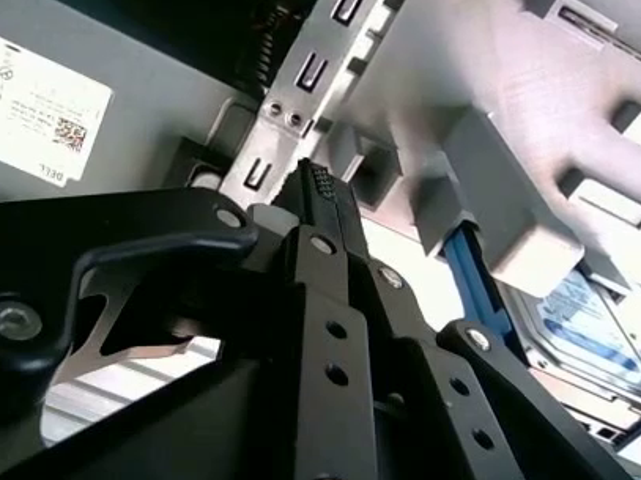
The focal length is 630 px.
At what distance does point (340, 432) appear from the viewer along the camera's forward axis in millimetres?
74

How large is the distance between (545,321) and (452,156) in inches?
4.22

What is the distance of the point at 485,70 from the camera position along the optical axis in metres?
0.353

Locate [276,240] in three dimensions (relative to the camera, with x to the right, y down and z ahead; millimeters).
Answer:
(-9, 0, 122)

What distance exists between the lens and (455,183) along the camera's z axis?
38.3cm

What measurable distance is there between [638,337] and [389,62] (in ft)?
0.917

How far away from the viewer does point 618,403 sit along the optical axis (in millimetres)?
282

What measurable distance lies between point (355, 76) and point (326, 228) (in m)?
0.248

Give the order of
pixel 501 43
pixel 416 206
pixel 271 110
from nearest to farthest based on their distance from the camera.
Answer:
1. pixel 271 110
2. pixel 501 43
3. pixel 416 206

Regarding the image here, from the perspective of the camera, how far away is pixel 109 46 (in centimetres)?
19.0

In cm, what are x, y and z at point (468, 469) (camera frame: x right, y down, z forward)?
(1.8, 2.8, 7.7)

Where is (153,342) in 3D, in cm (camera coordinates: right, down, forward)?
(-2.8, 1.7, 10.4)

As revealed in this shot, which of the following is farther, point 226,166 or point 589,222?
point 589,222

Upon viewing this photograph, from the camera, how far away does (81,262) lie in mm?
84

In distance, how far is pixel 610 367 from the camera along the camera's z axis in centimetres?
30.1

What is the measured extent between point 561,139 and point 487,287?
0.116 meters

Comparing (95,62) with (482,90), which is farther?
(482,90)

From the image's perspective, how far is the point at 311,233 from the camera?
0.120 meters

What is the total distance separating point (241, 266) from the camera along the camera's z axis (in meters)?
0.109

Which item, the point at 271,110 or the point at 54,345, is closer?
the point at 54,345

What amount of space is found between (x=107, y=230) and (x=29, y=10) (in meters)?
0.128

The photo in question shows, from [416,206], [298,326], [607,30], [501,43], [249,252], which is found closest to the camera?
[298,326]

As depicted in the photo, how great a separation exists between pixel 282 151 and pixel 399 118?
0.603ft
